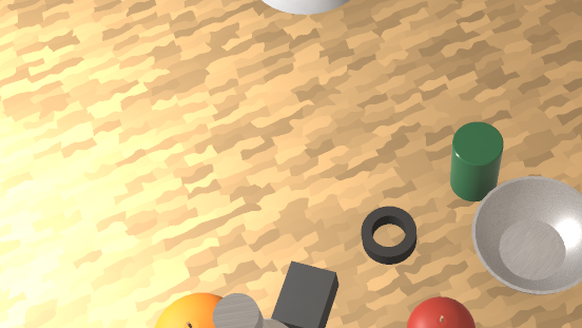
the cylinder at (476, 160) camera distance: 761 mm
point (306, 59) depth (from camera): 930 mm
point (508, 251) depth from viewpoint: 789 mm
